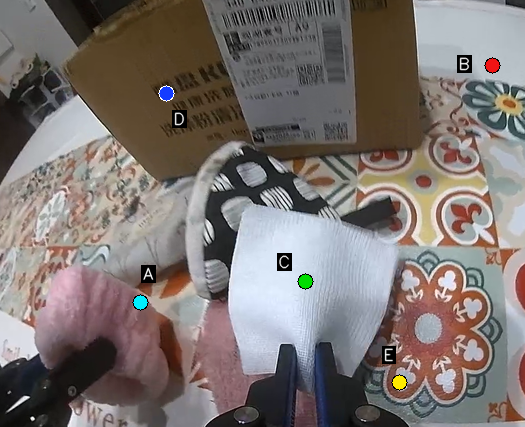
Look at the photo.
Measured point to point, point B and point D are 31.6 cm apart.
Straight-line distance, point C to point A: 9.7 cm.
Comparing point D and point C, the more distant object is point D.
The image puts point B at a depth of 24.4 cm.
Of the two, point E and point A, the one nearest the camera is point E.
